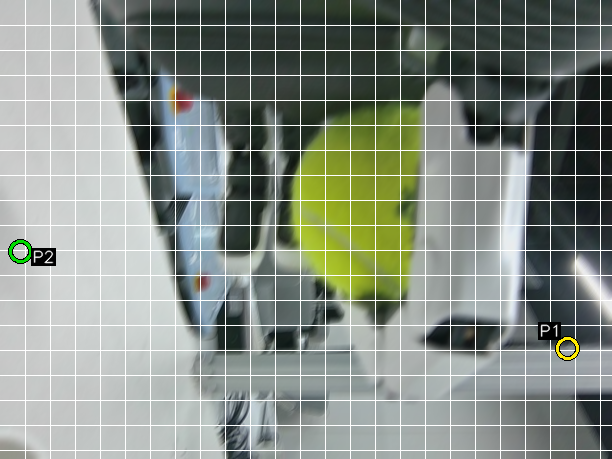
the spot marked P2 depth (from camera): 12 in
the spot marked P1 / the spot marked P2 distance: 26 in
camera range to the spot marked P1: 24 in
